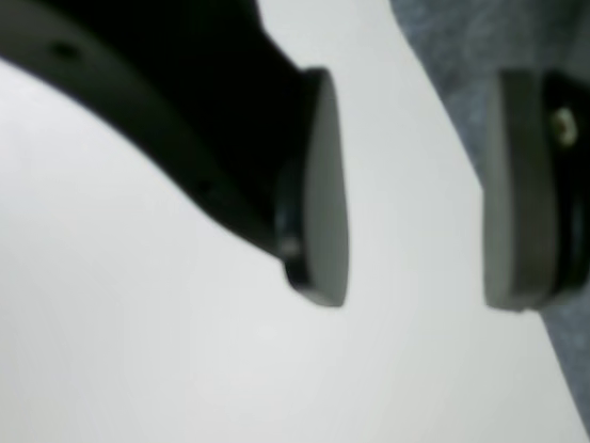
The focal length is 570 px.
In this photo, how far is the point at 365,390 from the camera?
21.5cm

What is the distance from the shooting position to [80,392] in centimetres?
23.6

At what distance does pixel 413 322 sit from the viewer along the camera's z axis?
0.20 metres

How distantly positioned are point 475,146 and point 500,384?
0.09 m

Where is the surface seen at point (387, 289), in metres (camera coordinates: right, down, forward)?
(0.032, 0.024, 0.203)

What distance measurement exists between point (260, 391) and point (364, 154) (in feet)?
0.32

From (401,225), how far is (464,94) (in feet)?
0.16

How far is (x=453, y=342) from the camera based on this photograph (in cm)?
20.4

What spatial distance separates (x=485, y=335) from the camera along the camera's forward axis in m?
0.20

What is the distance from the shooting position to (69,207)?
8.57 inches

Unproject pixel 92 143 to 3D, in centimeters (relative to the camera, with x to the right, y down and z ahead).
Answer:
(-6.5, -2.6, 21.0)

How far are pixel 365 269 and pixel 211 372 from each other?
70 mm

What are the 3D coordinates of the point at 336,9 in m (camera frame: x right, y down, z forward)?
(0.013, -0.067, 0.182)

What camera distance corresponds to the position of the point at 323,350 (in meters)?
0.21

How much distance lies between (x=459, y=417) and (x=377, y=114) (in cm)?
11.7

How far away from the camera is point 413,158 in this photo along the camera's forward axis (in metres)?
0.19

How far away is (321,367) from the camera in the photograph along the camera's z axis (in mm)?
216
